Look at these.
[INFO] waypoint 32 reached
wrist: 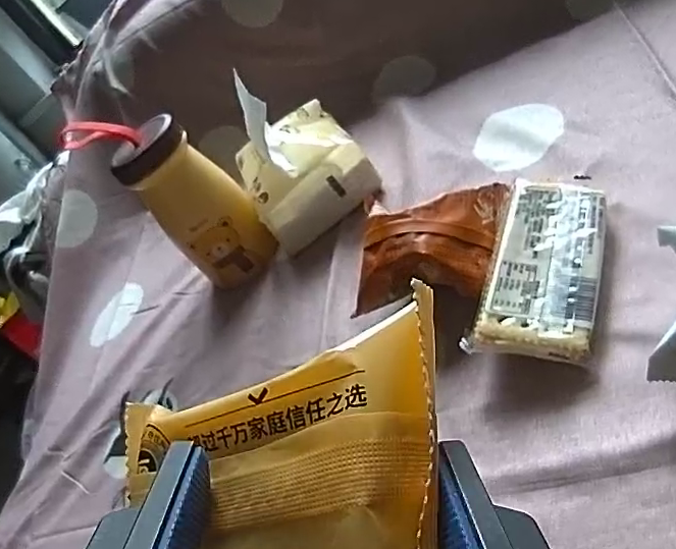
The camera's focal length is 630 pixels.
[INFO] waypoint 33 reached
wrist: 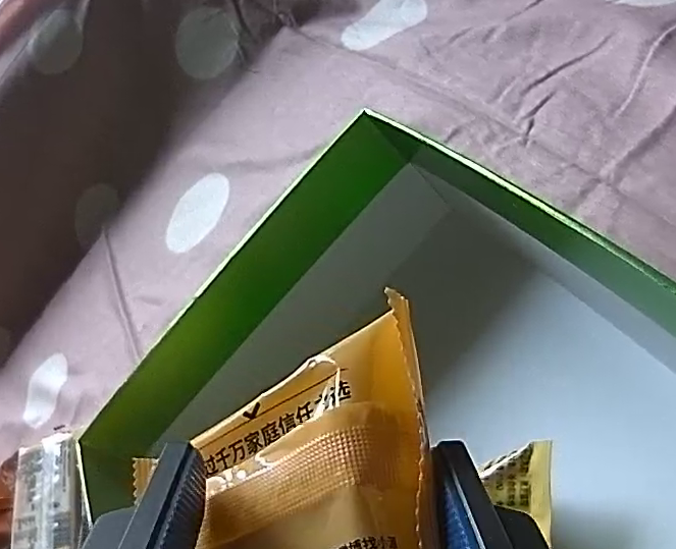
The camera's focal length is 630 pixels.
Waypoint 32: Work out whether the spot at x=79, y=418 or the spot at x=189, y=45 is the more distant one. the spot at x=189, y=45
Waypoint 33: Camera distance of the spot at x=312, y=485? 11.3 centimetres
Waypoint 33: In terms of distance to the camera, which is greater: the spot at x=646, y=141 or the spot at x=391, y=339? the spot at x=646, y=141
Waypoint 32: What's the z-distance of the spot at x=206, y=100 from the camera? 64.0 centimetres
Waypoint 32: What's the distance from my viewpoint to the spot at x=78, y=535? 38.9 centimetres
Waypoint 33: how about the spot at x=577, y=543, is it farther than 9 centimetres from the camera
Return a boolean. true
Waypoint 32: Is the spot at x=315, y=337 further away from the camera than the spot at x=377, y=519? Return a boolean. true
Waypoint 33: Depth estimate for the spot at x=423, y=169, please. 26.2 centimetres
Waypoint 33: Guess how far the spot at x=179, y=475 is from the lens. 10.5 centimetres
